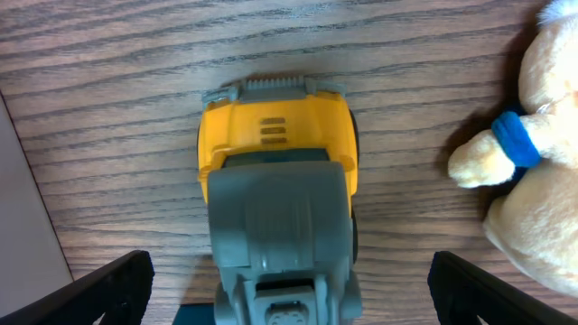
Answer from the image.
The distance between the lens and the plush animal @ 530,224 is one hundred ten millimetres.
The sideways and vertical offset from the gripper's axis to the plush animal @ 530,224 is ninety-three millimetres to the right and four millimetres up.
